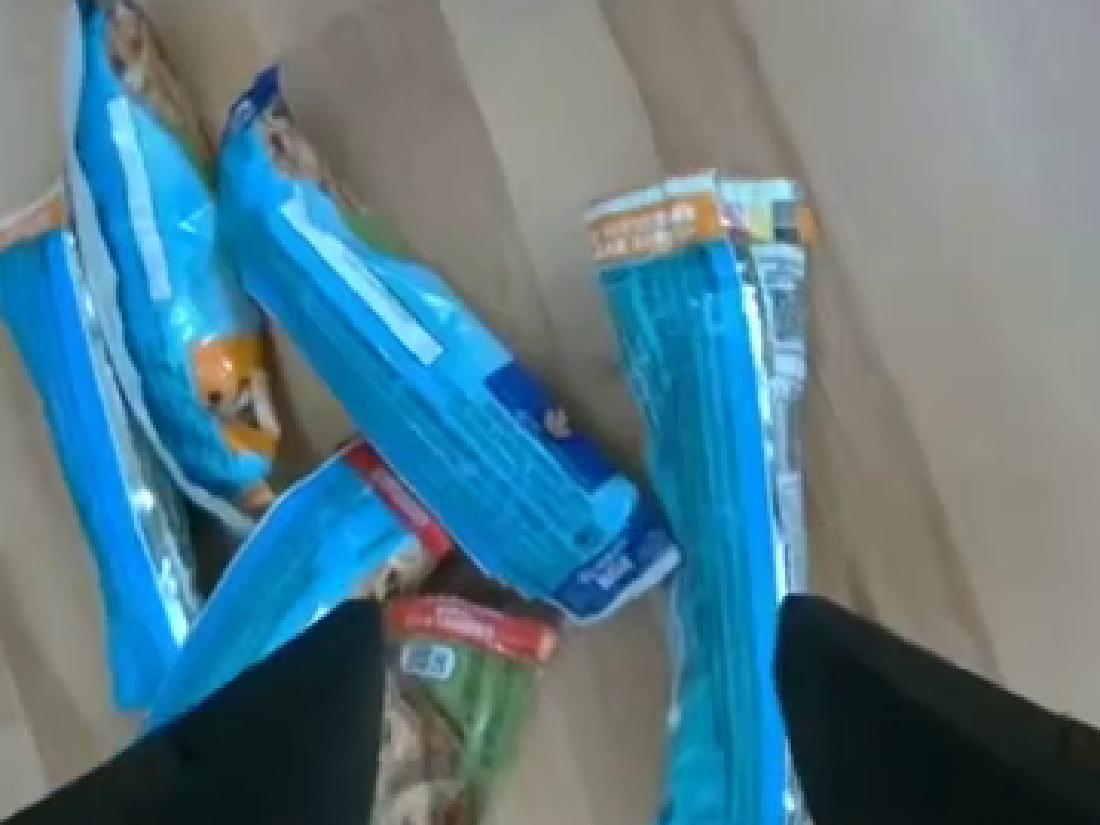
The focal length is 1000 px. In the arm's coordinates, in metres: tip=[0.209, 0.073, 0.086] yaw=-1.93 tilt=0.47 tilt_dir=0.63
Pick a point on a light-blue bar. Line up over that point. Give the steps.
Light-blue bar: at (713, 548)
Where the gripper would land: (729, 542)
Offset right in the picture ≈ -0.003 m
Offset up in the picture ≈ -0.001 m
Picture right, in the arm's axes = (cos(yaw), sin(yaw)) = (cos(-1.93), sin(-1.93)) = (-0.352, -0.936)
Picture up, in the arm's axes = (-sin(yaw), cos(yaw)) = (0.936, -0.352)
Move = offset right × picture right + offset up × picture up = -0.003 × (-0.352, -0.936) + (-0.001) × (0.936, -0.352) = (0.000, 0.003) m
New position = tip + move = (0.209, 0.073) + (0.000, 0.003) = (0.209, 0.076) m
Distance to move = √(0.000² + 0.003²) = 0.003 m
Already lined up (within 0.02 m)? 0.003 < 0.02, so yes
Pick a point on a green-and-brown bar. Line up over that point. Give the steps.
Green-and-brown bar: at (447, 759)
Where the gripper would land: (729, 542)
Offset right in the picture ≈ -0.058 m
Offset up in the picture ≈ -0.051 m
Picture right, in the arm's axes = (cos(yaw), sin(yaw)) = (cos(-1.93), sin(-1.93)) = (-0.352, -0.936)
Picture up, in the arm's axes = (-sin(yaw), cos(yaw)) = (0.936, -0.352)
Move = offset right × picture right + offset up × picture up = -0.058 × (-0.352, -0.936) + (-0.051) × (0.936, -0.352) = (-0.027, 0.072) m
New position = tip + move = (0.209, 0.073) + (-0.027, 0.072) = (0.182, 0.145) m
Distance to move = √((-0.027)² + 0.072²) = 0.077 m
Already lined up (within 0.02 m)? 0.077 ≥ 0.02, so no
